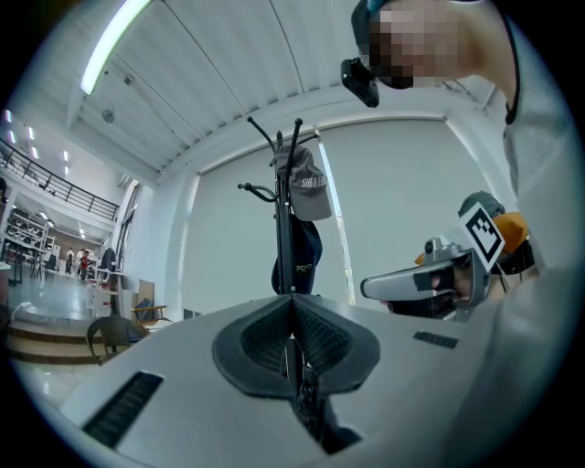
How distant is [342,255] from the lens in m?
0.905

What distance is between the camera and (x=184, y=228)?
1.474 m

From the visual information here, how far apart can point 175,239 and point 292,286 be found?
170.3 centimetres

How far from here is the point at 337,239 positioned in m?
0.949

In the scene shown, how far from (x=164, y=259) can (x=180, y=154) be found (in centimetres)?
166.3

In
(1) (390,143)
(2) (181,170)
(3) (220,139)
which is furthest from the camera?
(2) (181,170)

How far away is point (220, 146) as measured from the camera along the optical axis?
149.7cm

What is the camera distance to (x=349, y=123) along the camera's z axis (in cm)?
120.5

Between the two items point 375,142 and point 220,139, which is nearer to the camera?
point 375,142

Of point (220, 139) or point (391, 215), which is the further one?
point (220, 139)

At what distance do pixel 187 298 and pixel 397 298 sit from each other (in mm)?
1778

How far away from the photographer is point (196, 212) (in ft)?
5.025

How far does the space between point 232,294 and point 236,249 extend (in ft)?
1.310

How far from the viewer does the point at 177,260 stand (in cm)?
132.5

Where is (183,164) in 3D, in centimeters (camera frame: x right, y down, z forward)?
(-165.7, -101.4, 168.7)

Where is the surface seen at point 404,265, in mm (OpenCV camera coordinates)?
(757, 233, 756)

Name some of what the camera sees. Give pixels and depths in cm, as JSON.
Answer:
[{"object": "rack", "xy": [286, 239], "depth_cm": 38.9}]

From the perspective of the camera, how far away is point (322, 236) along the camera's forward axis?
98.7cm
